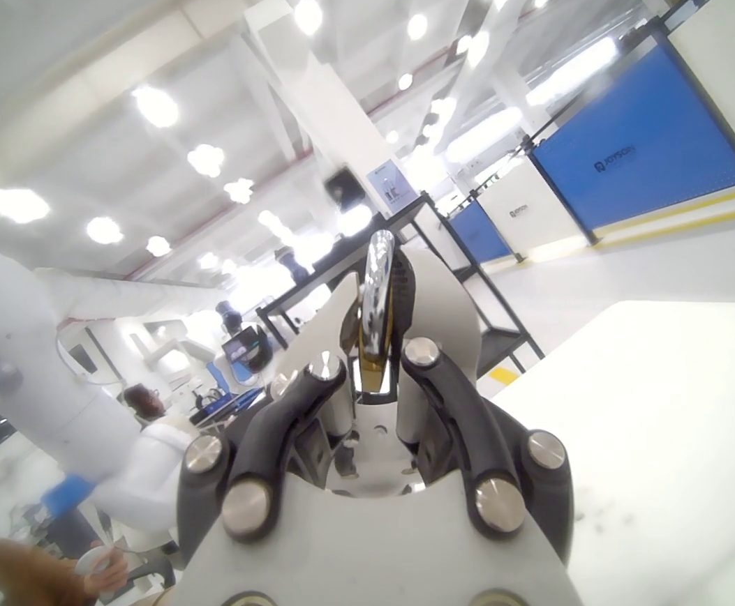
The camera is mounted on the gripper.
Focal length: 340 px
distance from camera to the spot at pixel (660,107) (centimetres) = 178.0
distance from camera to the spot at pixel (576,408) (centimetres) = 45.4
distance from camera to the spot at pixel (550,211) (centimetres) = 313.8
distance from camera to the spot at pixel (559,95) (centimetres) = 473.6
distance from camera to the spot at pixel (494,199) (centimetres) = 375.3
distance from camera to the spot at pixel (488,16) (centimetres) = 405.1
